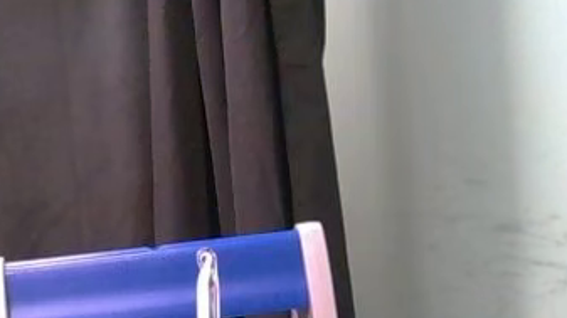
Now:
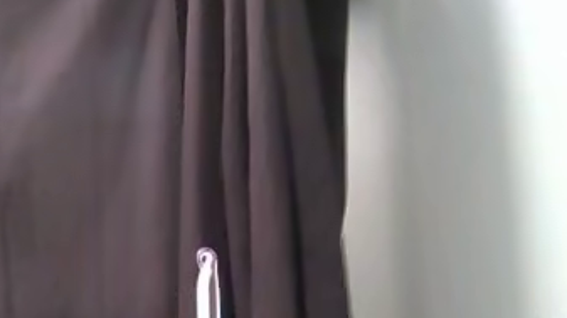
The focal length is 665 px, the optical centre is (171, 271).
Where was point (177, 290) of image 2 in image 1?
[150, 143]
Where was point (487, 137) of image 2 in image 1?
out of view
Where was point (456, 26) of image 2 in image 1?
out of view
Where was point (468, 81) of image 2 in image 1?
out of view
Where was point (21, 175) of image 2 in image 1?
out of view
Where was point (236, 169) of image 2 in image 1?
[205, 0]
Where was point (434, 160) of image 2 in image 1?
out of view
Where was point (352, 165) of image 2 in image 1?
[330, 8]
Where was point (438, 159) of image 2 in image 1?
out of view
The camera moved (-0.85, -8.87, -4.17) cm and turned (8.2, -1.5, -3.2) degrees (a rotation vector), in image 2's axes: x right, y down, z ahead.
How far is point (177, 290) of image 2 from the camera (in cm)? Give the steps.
Match in image 1: (150, 143)
Lens distortion: small
With the camera's turn undone = (150, 143) rotated by (-8.2, 1.5, 3.2) degrees = (172, 239)
Disparity in y = 239 − 290 = -51 px
Pixels from centre = 239 − 271 = -32 px
Depth = (focal length × move down − pixels from centre × move ahead) ÷ disparity = (665 × (-8.87) − (-32) × (-4.17)) ÷ (-51) = (-5898.55 − 133.44) ÷ (-51) = -6031.99 ÷ (-51) = 118.3 cm
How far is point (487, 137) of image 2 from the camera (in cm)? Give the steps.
Match in image 1: out of view, so can't triangulate
Depth ≈ 98.1 cm
